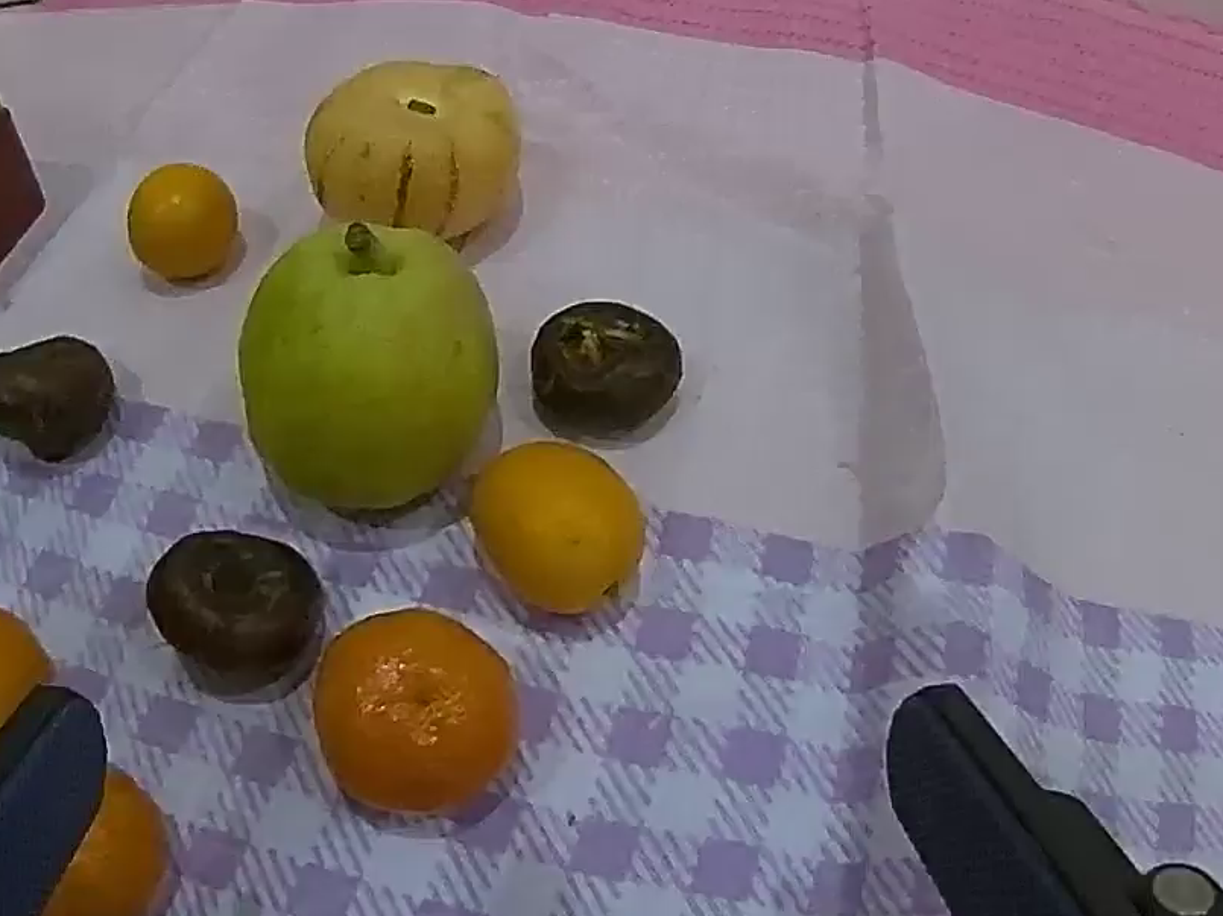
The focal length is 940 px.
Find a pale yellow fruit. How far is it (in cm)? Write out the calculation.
Pixel: (406, 143)
Edge pixels: (304, 138), (519, 156)
Size in pixels = sqrt((519 - 304)**2 + (156 - 138)**2) = 216 px
Actual size ~ 6.4 cm
Distance from the camera = focal length * actual size / size in pixels = 940 * 6.4 / 216 = 27.9 cm
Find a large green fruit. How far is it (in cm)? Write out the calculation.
Pixel: (371, 328)
Edge pixels: (345, 227), (391, 507)
Size in pixels = sqrt((391 - 345)**2 + (507 - 227)**2) = 284 px
Actual size ~ 6.3 cm
Distance from the camera = focal length * actual size / size in pixels = 940 * 6.3 / 284 = 20.9 cm
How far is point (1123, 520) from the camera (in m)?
0.216
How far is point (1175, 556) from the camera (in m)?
0.208
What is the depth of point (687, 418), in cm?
24.7
